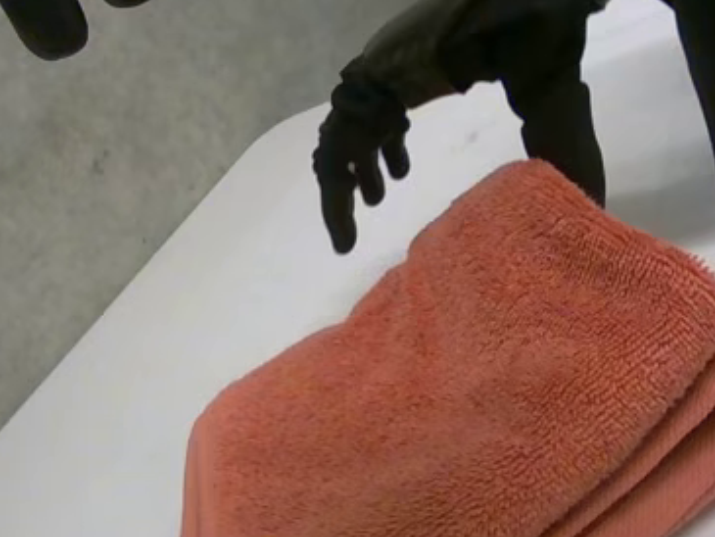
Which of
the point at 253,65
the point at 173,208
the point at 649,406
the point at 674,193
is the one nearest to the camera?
the point at 649,406

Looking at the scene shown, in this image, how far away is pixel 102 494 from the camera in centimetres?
46.6

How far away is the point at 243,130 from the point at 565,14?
0.71 m

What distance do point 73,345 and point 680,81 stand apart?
1.836 feet

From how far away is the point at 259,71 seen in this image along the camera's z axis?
0.98 meters

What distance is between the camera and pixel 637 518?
24.0 cm

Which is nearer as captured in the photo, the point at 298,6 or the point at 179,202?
the point at 179,202

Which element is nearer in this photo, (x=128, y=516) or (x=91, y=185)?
(x=128, y=516)

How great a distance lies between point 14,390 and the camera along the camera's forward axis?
26.38 inches

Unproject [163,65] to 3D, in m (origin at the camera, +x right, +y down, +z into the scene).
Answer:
(-0.220, -0.230, 0.859)

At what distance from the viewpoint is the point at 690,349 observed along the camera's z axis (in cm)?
22.8

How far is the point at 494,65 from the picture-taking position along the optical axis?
0.956ft

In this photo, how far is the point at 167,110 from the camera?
853mm

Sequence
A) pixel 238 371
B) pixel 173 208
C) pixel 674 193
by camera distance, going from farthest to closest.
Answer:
pixel 173 208 → pixel 238 371 → pixel 674 193

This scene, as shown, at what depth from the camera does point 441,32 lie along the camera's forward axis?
0.29 meters

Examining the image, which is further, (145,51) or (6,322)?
(145,51)

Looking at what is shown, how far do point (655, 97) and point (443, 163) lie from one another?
156mm

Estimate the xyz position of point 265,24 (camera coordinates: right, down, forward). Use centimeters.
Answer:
(-12.3, -32.5, 100.7)

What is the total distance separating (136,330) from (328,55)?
594 millimetres

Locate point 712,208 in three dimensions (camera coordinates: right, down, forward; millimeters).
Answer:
(167, -28, 359)

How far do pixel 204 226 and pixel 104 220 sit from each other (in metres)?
0.10

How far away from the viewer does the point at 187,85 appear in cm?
88.3

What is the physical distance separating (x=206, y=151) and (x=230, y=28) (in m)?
0.18
